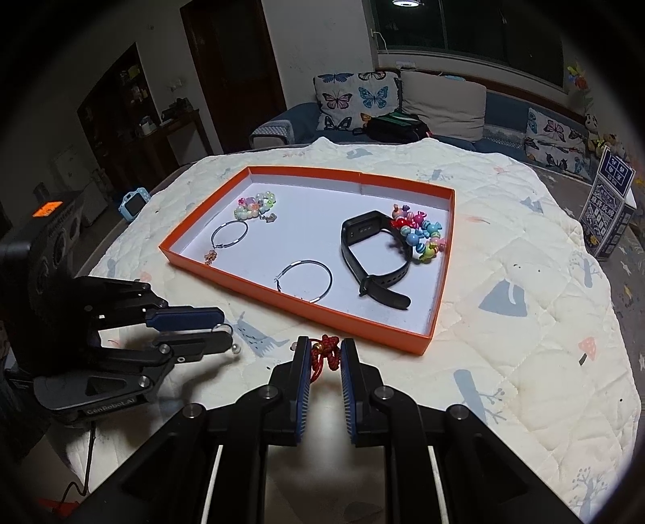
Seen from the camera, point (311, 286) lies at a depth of 21 cm.
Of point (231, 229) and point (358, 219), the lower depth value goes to point (358, 219).
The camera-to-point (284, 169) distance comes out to 32 cm.
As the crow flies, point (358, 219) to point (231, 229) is 16 cm.
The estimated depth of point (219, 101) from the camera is 184 cm.
